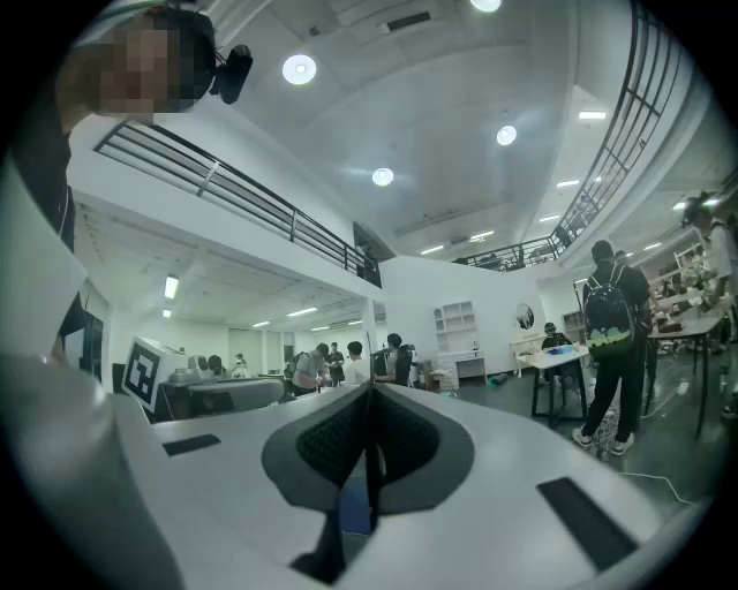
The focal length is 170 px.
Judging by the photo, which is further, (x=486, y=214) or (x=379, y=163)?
(x=486, y=214)

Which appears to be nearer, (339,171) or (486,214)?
(339,171)

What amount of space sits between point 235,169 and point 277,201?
1027mm

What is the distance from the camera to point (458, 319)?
437.1 centimetres

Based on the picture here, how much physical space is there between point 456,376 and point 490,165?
710.8 centimetres

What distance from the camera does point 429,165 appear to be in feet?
16.156

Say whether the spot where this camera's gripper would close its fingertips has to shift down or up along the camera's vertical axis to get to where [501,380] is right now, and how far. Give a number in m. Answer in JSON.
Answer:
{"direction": "down", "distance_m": 1.856}

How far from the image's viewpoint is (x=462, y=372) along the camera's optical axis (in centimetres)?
421.9

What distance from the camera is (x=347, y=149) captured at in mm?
4086

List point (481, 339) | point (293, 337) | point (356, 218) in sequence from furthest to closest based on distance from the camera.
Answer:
point (293, 337) > point (356, 218) > point (481, 339)

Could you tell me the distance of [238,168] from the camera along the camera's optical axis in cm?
247.3

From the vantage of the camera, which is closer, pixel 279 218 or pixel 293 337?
pixel 279 218

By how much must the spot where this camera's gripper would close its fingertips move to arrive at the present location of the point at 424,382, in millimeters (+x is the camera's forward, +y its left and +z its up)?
(3907, -1342, -1987)

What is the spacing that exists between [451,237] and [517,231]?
3882 millimetres

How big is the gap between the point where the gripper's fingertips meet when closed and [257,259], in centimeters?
286.0

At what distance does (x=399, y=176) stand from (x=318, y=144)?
9.385 feet

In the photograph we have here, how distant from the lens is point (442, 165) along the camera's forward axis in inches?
193.06

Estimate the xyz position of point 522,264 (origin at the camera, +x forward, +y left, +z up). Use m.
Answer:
(5.708, -6.146, 1.444)

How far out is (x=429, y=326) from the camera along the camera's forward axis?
15.516ft

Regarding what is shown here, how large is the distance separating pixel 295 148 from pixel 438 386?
24.572 feet

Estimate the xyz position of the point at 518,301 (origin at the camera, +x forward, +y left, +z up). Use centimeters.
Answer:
(392.2, -398.6, -3.5)

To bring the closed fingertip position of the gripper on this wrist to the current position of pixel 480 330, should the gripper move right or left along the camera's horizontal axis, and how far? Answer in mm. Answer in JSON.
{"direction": "right", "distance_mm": 2873}

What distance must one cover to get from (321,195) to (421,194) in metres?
3.860

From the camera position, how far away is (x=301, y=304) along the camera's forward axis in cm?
524.5

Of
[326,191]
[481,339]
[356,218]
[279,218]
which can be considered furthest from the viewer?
[356,218]

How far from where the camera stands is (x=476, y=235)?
862.2cm

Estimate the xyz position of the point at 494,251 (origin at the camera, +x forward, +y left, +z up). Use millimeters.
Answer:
(6100, -4974, 1955)
